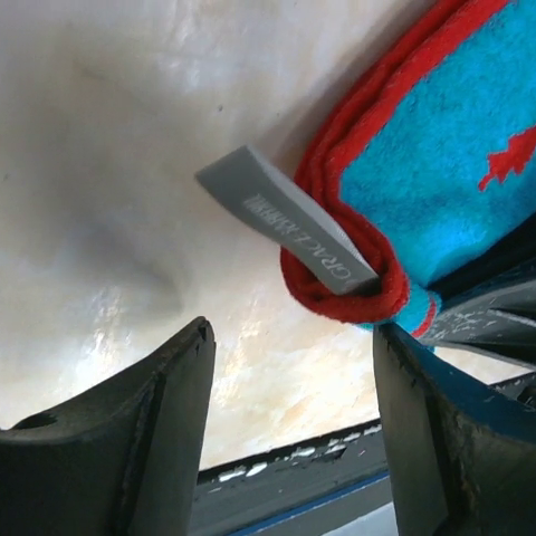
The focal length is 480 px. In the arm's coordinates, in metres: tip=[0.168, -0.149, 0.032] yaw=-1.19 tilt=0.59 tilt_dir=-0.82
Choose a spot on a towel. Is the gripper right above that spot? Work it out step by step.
Towel: at (509, 77)
Where the gripper would land: (252, 284)
Offset right in the picture ~ 0.088 m
Offset up in the picture ~ 0.059 m
Picture right, in the arm's axes = (cos(yaw), sin(yaw)) = (cos(-1.19), sin(-1.19)) = (0.372, -0.928)
Picture up, in the arm's axes = (-sin(yaw), cos(yaw)) = (0.928, 0.372)
Move = offset right * picture right + offset up * picture up = 0.088 * (0.372, -0.928) + 0.059 * (0.928, 0.372) = (0.087, -0.060) m
Goal = tip + move = (0.168, -0.149) + (0.087, -0.060) = (0.255, -0.209) m
Length of the move = sqrt(0.087**2 + (-0.060)**2) = 0.106 m
Lined up (within 0.02 m)? 0.106 >= 0.02, so no
